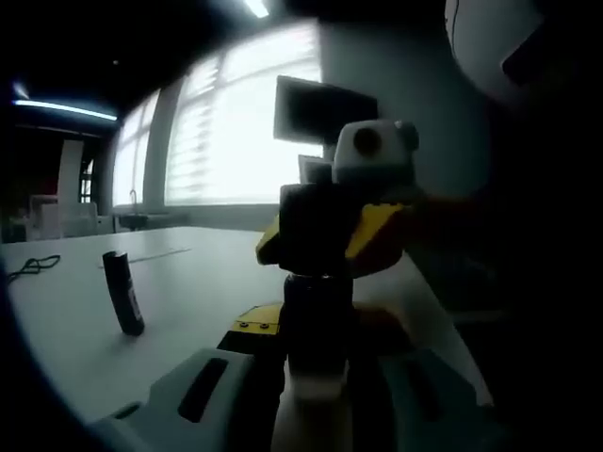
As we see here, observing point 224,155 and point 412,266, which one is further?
point 224,155

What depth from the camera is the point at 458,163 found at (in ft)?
3.010

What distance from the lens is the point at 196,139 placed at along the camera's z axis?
164.1 cm

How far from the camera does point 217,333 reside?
6.77 inches

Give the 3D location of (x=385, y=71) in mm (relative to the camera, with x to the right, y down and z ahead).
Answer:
(546, -1040, 1029)

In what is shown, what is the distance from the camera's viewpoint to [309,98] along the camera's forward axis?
2.953ft

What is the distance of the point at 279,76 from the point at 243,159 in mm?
772

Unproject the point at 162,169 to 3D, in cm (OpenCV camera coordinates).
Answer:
(-172.0, -60.2, 185.3)

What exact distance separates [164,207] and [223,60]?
5.893 ft

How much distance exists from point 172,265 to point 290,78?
98.7 cm

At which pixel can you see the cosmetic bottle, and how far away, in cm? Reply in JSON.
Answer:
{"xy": [318, 320], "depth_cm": 8.8}

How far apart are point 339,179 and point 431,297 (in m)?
0.214

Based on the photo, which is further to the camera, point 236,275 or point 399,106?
point 399,106

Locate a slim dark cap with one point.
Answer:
(123, 292)

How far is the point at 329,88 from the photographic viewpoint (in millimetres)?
930

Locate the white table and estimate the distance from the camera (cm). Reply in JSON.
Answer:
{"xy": [188, 282], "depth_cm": 29.2}

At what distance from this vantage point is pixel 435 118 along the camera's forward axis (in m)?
0.945

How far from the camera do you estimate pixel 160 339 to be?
0.448 ft

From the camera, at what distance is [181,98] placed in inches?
68.97

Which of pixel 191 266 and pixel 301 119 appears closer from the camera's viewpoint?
pixel 191 266
